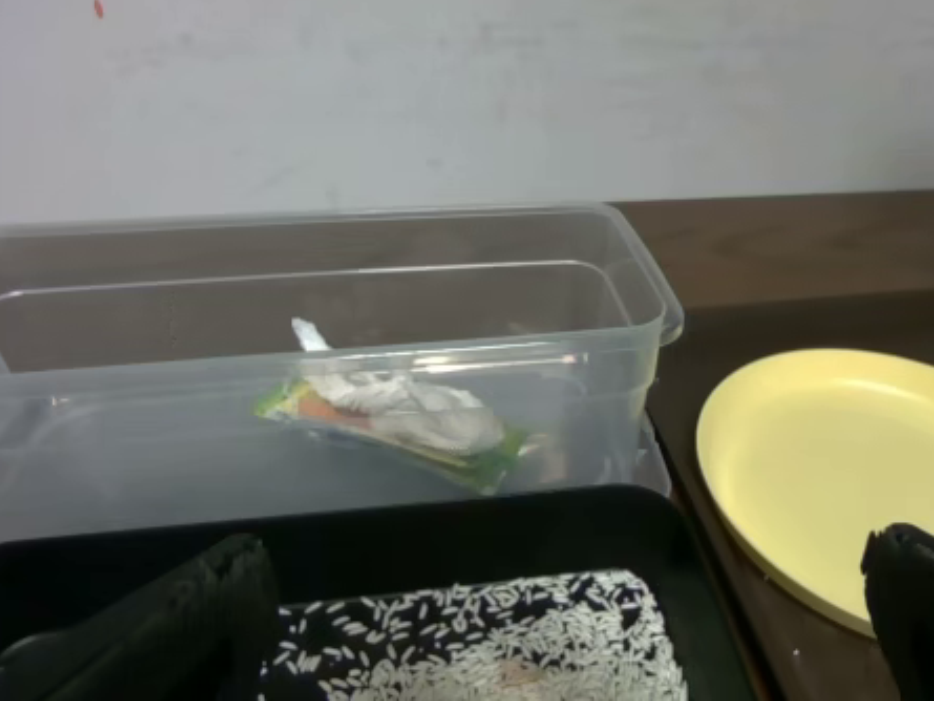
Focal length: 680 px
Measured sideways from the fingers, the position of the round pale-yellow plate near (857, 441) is 15.1cm right.
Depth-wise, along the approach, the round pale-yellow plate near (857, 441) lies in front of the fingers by 21.9cm.
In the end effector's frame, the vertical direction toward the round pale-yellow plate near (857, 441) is down.
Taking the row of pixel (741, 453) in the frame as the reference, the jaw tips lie below it.
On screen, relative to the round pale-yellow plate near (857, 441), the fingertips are lower.
